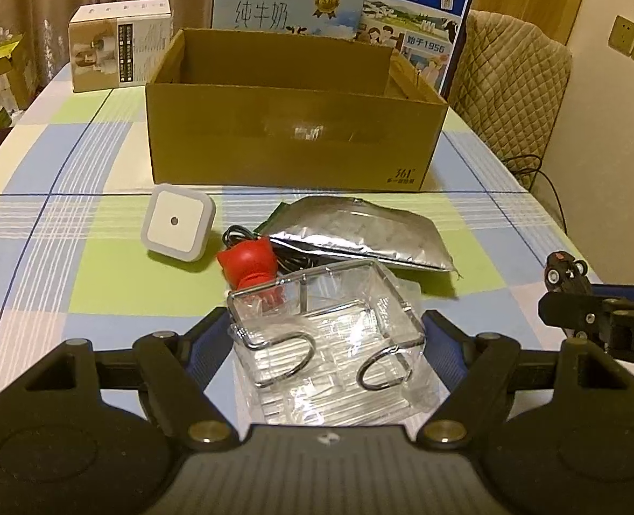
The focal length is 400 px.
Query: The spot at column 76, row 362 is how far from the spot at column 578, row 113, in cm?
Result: About 127.3 centimetres
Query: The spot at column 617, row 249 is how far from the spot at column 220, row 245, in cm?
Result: About 104.1 centimetres
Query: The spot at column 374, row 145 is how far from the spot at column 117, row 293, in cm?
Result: About 33.9 centimetres
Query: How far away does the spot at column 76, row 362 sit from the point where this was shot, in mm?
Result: About 81 millimetres
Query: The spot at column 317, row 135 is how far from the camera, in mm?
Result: About 455 millimetres
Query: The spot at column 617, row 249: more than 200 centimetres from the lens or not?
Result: No
